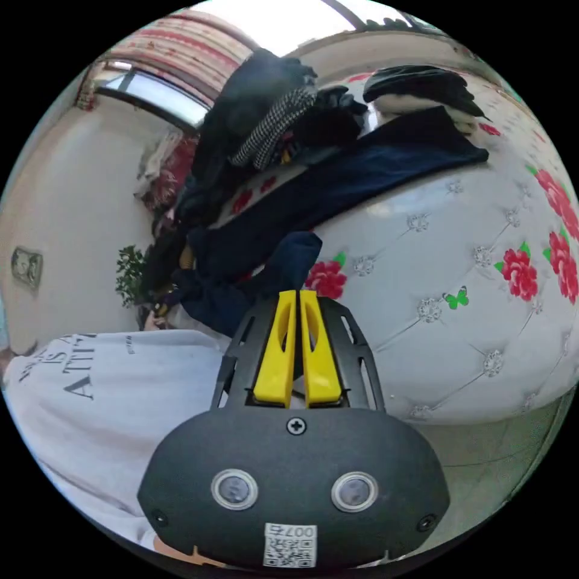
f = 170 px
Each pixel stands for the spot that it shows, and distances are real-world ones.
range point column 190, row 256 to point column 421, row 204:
947 mm
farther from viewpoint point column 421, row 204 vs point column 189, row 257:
point column 189, row 257
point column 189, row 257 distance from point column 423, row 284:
945 mm
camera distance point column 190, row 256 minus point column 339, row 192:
482 mm
